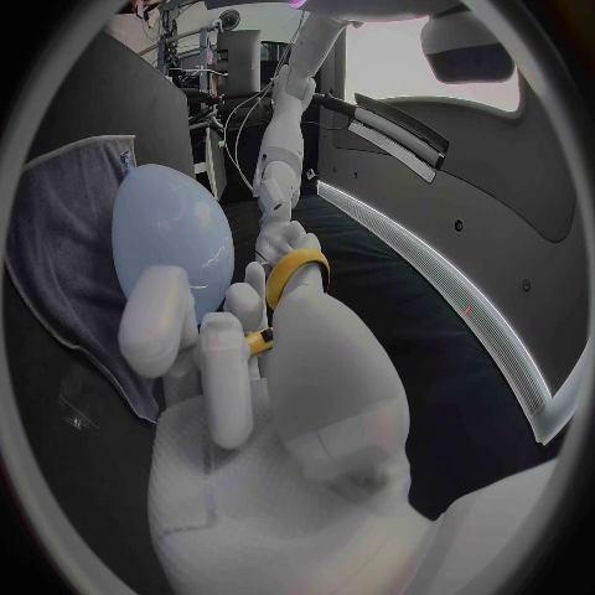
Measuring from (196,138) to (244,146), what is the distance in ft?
2.311

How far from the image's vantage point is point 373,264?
1.377 meters

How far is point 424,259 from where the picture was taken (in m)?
1.223

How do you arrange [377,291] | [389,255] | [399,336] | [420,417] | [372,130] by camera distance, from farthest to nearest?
[389,255], [377,291], [399,336], [420,417], [372,130]

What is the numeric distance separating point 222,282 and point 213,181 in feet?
5.000

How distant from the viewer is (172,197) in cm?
14.4

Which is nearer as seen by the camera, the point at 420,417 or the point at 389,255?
the point at 420,417

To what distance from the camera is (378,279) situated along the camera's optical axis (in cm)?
124.5

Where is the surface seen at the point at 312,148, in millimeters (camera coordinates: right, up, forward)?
(339, 2013, 2376)

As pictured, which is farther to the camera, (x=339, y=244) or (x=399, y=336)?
(x=339, y=244)

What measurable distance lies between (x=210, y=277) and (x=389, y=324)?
107.0cm

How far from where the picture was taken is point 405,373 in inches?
29.28

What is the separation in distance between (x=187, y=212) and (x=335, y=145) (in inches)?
102.23

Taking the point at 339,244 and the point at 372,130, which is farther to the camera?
the point at 339,244

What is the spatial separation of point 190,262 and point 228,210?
2346mm

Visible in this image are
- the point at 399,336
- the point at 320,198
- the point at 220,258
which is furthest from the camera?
the point at 320,198

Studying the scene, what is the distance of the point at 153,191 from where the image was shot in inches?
5.13

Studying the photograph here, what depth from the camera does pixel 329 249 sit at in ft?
4.843

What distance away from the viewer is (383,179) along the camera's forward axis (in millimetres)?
1440

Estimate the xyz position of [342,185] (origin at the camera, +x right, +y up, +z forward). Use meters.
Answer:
(0.703, 1.259, 2.086)

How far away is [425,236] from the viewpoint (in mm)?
1163

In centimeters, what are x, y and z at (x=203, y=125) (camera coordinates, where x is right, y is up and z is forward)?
(-82.4, 126.9, 109.5)

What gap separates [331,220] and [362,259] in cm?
77.8
